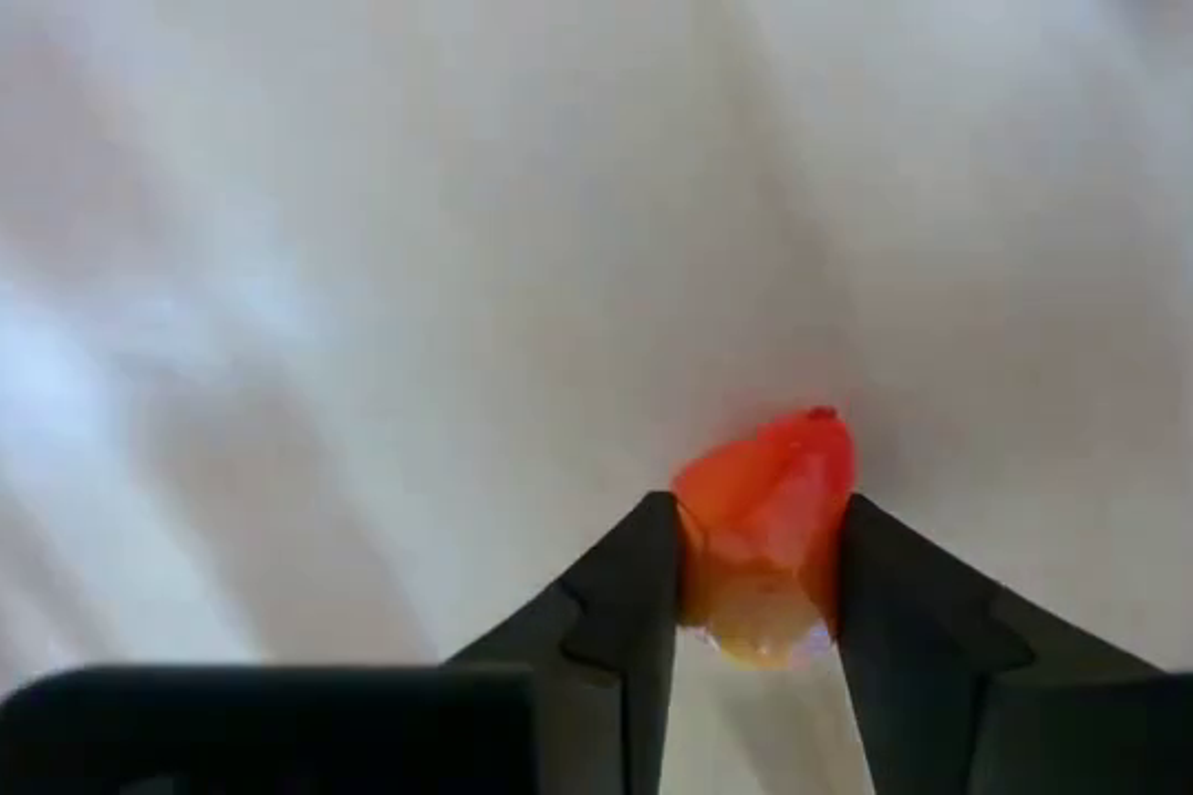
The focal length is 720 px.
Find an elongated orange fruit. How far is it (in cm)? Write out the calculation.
Position in the image: (762, 492)
Endpoints: (763, 426), (763, 665)
Apparent span = 665 - 426 = 239 px
Physical span ~ 3.3 cm
Distance from the camera = focal length * physical span / apparent span = 720 * 3.3 / 239 = 9.9 cm
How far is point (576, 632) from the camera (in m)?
0.063
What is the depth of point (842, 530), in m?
0.095
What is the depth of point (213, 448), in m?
0.130
